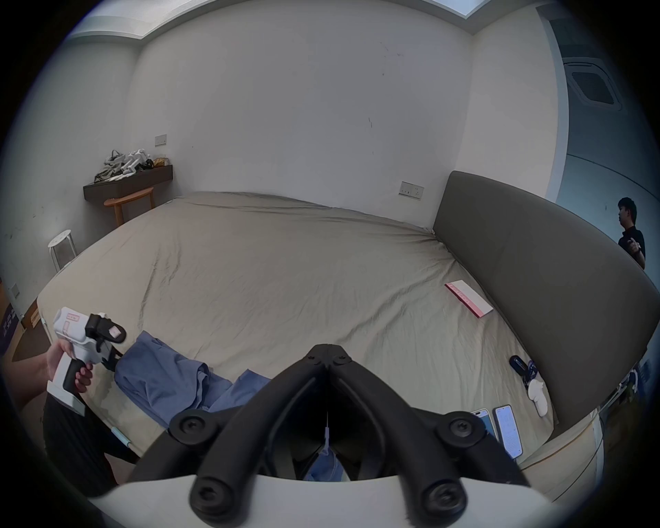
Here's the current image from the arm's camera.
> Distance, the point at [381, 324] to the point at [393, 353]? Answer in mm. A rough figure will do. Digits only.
94
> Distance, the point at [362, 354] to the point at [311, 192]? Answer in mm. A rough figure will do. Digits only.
1184
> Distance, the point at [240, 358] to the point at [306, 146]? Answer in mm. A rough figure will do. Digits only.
1284
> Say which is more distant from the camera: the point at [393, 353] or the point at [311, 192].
point at [311, 192]
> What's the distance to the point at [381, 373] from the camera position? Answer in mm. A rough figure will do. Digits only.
372
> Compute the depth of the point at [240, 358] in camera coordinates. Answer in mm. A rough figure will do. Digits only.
345
